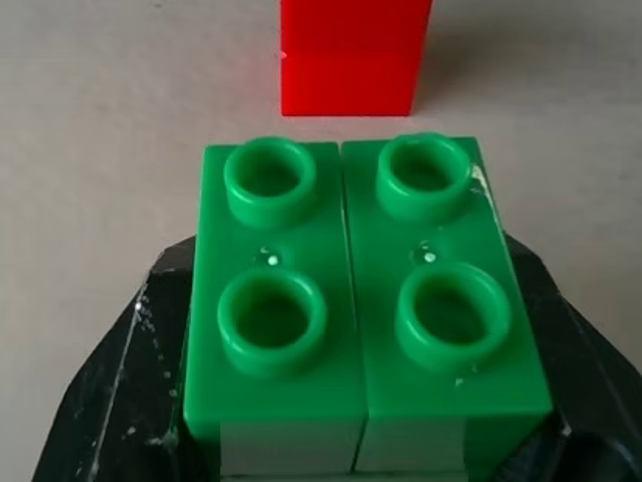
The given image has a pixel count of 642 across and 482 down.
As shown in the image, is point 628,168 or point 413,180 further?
point 628,168

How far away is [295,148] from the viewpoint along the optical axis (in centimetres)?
7.2

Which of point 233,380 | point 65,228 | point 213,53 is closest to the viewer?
point 233,380

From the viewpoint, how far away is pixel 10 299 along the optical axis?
12.2 centimetres

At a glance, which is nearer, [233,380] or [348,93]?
[233,380]

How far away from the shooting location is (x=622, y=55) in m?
0.162

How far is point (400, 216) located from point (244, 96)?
94 mm

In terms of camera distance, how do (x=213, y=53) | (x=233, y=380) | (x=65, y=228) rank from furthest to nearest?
(x=213, y=53)
(x=65, y=228)
(x=233, y=380)

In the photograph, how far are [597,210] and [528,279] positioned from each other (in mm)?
69

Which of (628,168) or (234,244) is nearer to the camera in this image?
(234,244)

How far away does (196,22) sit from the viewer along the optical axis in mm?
168

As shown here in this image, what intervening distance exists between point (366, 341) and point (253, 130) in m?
0.095

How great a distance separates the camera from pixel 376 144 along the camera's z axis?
0.077 meters

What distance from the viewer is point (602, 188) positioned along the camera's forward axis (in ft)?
0.455

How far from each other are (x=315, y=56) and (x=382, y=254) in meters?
0.084

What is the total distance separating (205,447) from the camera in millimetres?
63

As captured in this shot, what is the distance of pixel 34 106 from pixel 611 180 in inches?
5.44

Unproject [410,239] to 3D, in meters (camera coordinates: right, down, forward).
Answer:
(0.010, 0.000, 0.070)

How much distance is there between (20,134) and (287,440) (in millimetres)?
115

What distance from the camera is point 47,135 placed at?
0.143m

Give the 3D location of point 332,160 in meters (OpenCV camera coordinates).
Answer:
(0.001, -0.010, 0.076)

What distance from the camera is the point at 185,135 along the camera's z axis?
146 mm

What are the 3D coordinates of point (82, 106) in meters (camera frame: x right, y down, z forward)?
(-0.060, -0.034, 0.149)
